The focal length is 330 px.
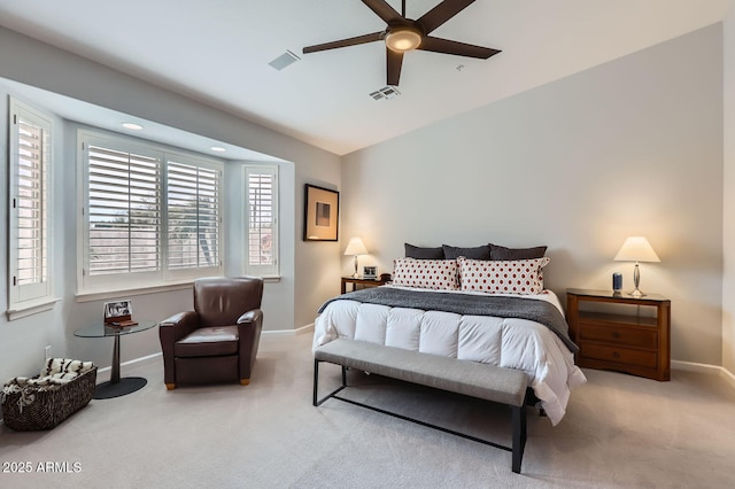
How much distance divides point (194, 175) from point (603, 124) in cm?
464

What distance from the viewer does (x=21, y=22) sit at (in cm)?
208

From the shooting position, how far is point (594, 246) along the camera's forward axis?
3658 mm

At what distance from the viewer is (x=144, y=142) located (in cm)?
341

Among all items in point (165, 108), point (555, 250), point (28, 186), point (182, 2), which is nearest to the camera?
point (182, 2)

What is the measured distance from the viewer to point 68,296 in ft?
9.57

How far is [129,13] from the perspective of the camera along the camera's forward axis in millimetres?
2109

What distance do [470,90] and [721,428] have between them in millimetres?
3578

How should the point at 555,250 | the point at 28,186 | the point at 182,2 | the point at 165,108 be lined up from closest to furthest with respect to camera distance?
the point at 182,2 < the point at 28,186 < the point at 165,108 < the point at 555,250

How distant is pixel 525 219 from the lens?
401cm

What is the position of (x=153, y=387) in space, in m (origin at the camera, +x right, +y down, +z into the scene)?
(-1.86, 1.24, 2.88)

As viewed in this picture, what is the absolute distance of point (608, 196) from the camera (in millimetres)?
3600

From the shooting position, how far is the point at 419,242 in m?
4.69

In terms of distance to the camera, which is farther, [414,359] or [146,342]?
[146,342]

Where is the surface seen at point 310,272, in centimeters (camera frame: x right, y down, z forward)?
(-80, 40, 468)

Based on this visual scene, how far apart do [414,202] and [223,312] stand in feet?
9.32

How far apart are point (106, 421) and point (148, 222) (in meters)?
1.93

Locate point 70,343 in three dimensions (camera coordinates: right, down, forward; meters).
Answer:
(-2.61, 0.87, 2.92)

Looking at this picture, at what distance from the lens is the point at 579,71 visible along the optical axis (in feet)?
12.1

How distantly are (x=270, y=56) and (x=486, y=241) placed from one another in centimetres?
314

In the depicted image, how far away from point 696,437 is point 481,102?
12.1ft

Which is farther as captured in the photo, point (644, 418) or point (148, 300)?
point (148, 300)

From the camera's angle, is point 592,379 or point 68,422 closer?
point 68,422
